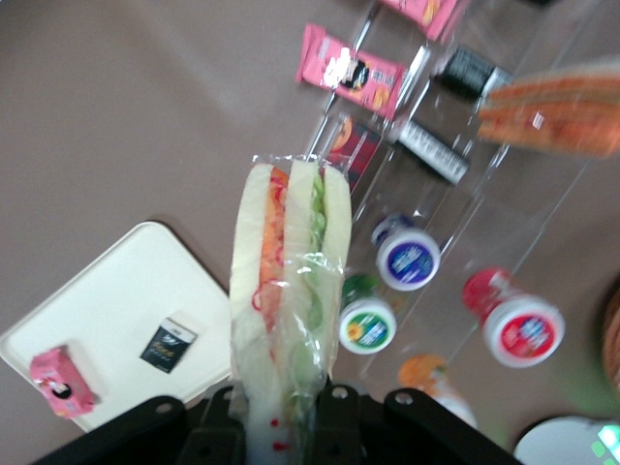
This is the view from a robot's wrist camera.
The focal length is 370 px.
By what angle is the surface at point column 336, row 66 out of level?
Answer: 2 degrees
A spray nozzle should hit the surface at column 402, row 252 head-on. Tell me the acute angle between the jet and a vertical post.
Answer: 2 degrees
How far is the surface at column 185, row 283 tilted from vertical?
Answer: 90 degrees
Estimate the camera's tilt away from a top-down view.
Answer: 18 degrees
